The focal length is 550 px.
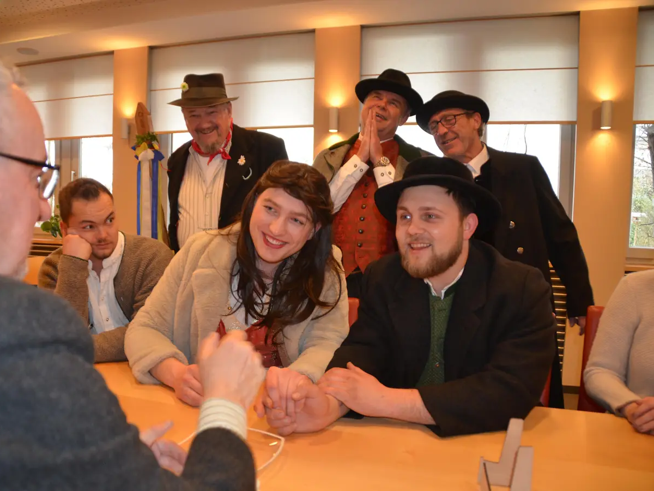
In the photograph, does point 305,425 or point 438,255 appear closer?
point 305,425

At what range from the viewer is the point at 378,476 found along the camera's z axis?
3.69 ft

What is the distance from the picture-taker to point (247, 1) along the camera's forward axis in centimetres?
494

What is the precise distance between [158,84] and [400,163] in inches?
167

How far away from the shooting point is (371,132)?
2.70 m

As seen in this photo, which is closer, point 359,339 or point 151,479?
point 151,479

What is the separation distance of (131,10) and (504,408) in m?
5.28

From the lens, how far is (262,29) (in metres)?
5.44

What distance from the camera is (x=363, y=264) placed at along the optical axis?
8.73 ft

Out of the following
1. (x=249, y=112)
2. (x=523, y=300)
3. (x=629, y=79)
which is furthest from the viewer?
(x=249, y=112)

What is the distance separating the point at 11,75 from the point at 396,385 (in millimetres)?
1438

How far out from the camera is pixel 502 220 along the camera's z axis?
269 centimetres

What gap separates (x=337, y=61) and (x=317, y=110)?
493 millimetres

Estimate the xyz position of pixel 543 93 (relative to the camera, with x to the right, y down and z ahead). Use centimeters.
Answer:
(194, -137, 514)

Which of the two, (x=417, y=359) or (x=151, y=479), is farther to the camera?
(x=417, y=359)

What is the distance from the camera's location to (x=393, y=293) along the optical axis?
5.98 ft

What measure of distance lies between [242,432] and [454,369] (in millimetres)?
996

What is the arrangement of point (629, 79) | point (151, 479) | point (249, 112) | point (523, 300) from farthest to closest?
point (249, 112), point (629, 79), point (523, 300), point (151, 479)

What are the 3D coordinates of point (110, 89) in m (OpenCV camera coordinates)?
(-2.54, -1.84, 6.30)

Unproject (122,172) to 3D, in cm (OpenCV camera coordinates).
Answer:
(-236, -85, 622)

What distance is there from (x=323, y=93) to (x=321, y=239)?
3639mm

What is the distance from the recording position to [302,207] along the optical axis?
1.95 meters

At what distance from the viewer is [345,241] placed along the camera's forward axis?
271 cm
